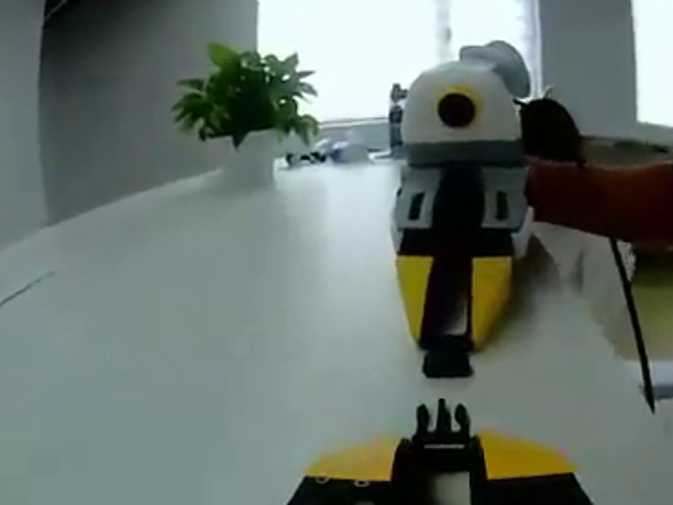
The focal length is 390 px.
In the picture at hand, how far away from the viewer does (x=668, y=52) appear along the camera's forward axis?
156.5 cm

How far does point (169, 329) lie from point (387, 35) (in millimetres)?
2396

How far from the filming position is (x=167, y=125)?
258.1cm

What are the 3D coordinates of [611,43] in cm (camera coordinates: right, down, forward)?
(159.6, -133.0, 169.1)

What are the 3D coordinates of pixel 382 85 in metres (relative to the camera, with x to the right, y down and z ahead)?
(0.245, -1.030, 2.246)

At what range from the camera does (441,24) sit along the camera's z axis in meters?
2.04

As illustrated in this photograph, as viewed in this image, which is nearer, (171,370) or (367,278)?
(171,370)

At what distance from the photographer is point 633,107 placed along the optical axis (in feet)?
5.79

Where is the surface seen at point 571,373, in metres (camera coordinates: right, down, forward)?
(0.105, 0.057, 0.149)

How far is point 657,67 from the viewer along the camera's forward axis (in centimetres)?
162.7

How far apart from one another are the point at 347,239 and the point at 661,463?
32.4 cm

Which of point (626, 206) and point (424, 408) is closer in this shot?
point (424, 408)

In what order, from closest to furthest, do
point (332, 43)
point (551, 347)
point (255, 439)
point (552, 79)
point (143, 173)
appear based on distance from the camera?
1. point (255, 439)
2. point (551, 347)
3. point (552, 79)
4. point (332, 43)
5. point (143, 173)

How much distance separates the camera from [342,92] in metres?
2.32

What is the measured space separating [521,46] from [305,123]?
178.8 cm

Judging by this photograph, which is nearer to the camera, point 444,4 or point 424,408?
point 424,408

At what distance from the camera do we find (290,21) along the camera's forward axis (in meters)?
2.26

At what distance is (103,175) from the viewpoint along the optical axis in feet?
9.38

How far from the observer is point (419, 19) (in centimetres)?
206.5

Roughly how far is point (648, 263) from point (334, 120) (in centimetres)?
229.5

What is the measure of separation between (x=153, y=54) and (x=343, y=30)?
148.4cm

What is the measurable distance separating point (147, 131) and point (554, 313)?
120.71 inches

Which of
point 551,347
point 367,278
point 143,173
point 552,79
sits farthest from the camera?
point 143,173
